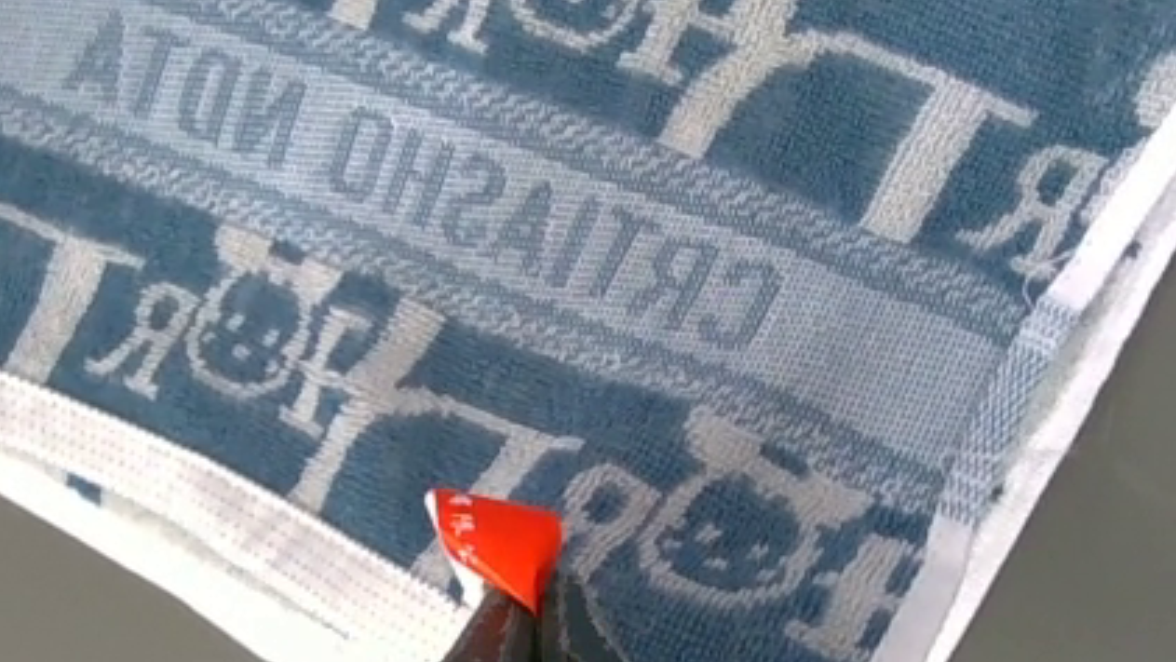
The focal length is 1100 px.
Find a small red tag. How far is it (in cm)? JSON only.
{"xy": [495, 540], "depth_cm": 13.2}
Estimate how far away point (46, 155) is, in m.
0.22
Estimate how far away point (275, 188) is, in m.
0.21
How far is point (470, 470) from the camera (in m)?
0.21
